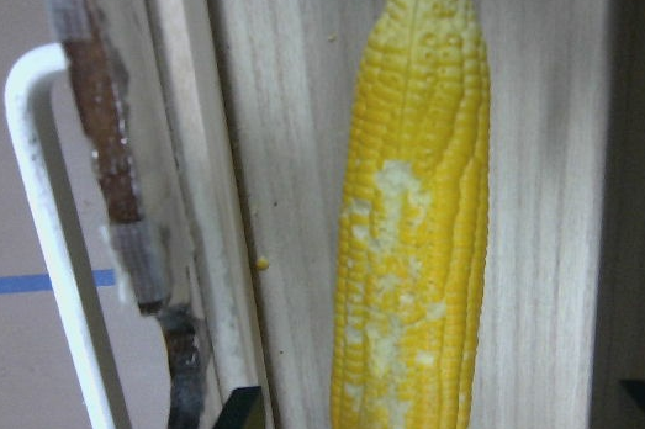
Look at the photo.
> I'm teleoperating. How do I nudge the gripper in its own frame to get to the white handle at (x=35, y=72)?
The move is 107 millimeters left, 90 millimeters up and 2 millimeters forward.
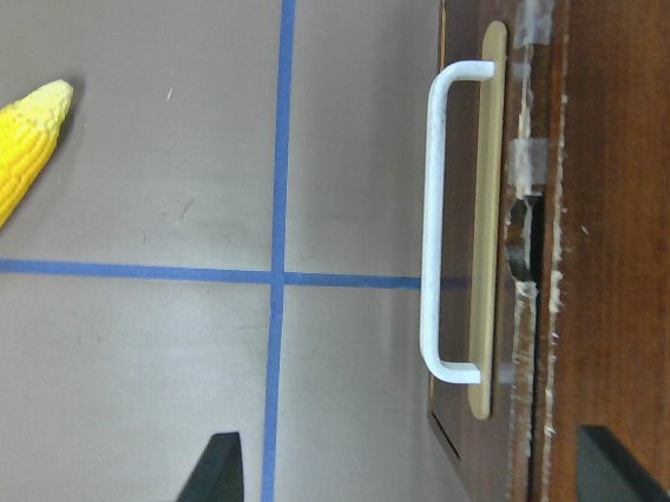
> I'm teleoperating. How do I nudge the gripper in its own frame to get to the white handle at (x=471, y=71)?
The move is 40 millimeters right, 130 millimeters up and 128 millimeters forward.
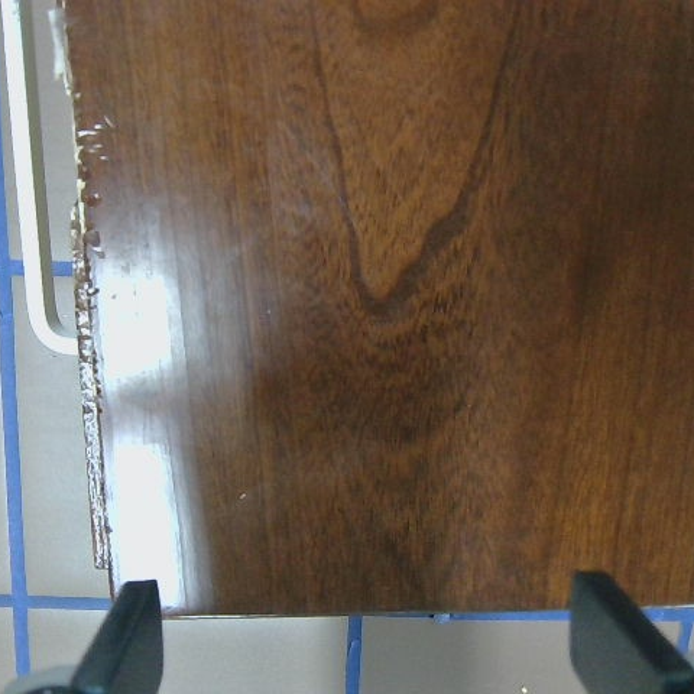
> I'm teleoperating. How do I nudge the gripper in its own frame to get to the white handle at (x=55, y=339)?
The move is 121 millimeters left, 48 millimeters up and 130 millimeters forward.
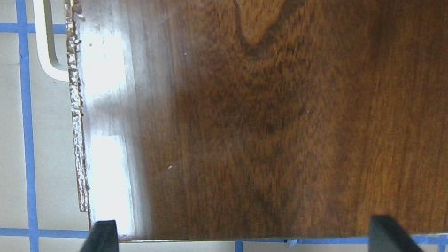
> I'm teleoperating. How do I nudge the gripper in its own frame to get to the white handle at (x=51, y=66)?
The move is 122 millimeters left, 52 millimeters up and 130 millimeters forward.
